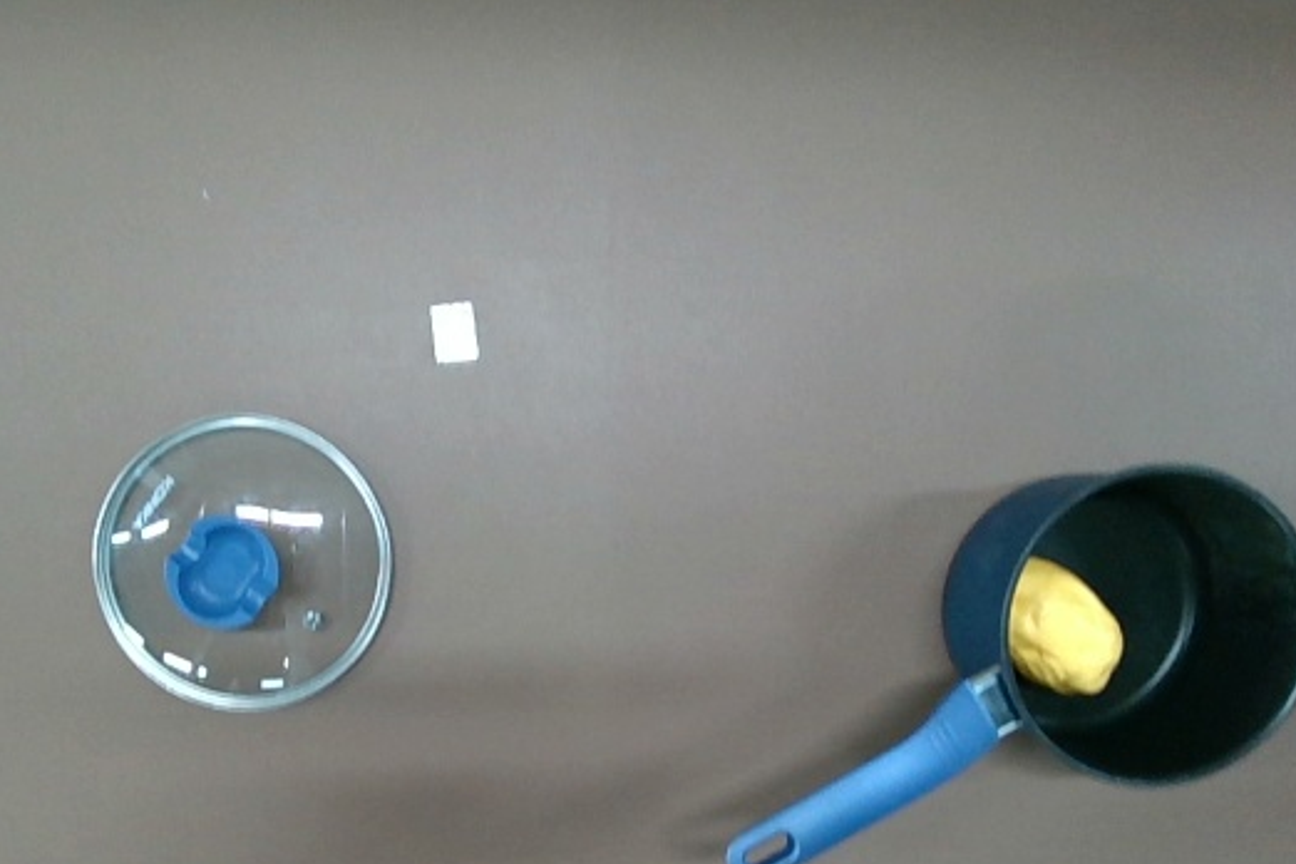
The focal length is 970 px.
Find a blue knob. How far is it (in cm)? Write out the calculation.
Position in the image: (224, 572)
Opposite edges: (190, 616), (257, 529)
Span in the image = √((257 - 190)² + (616 - 529)²) = 110 px
True span ≈ 5.9 cm
Distance = focal length × true span / span in the image = 970 × 5.9 / 110 = 52.0 cm
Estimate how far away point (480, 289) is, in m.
0.55
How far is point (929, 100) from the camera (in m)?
0.55
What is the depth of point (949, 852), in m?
0.59
